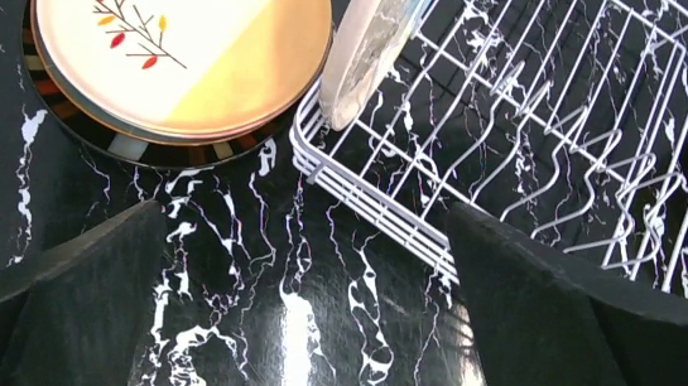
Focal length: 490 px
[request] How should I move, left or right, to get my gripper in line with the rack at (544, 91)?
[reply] Right.
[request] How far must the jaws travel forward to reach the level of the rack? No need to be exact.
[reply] 28 centimetres.
